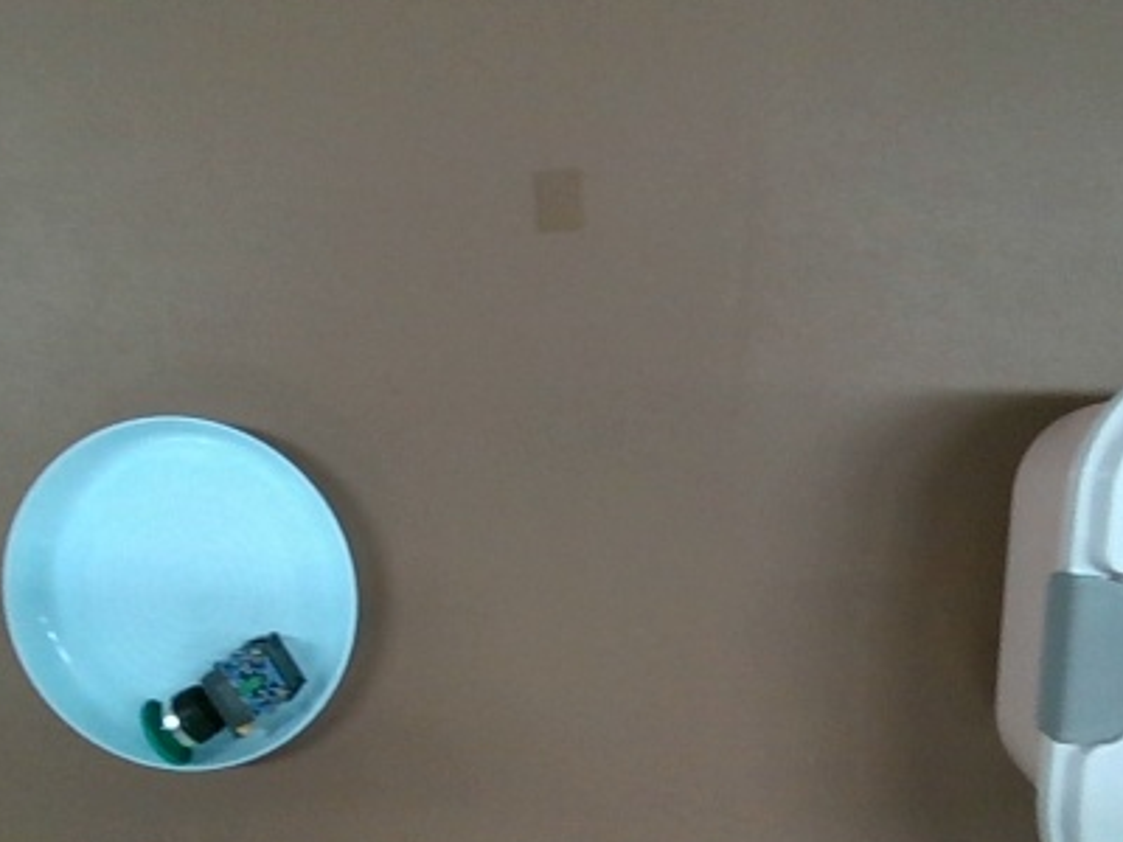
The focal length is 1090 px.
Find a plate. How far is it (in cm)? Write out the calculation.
Pixel: (175, 543)
Opposite edges: (4, 593), (357, 593)
Size in the image = 357 - 4 = 353 px
Physical size ≈ 18.9 cm
Depth = focal length · physical size / size in the image = 1090 · 18.9 / 353 = 58.4 cm
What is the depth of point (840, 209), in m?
0.534
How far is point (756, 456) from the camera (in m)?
0.554
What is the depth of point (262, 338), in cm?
55.9
